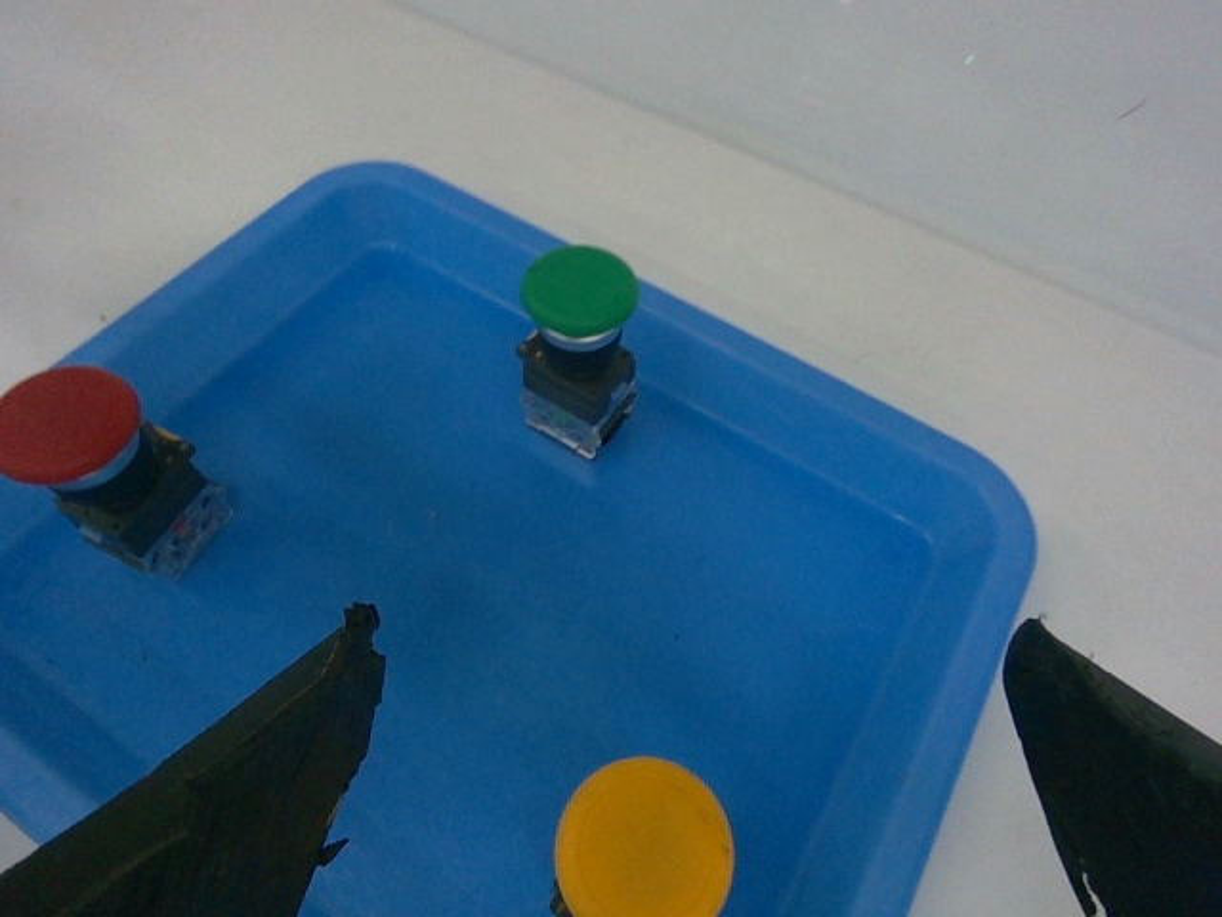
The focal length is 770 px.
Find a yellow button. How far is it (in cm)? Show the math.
Pixel: (642, 839)
Endpoints: (556, 836), (732, 836)
Size in the image = 732 - 556 = 176 px
Physical size ≈ 3.6 cm
Distance = focal length · physical size / size in the image = 770 · 3.6 / 176 = 15.8 cm
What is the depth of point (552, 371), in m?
0.26
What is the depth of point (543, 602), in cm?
26.5
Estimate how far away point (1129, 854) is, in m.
0.08
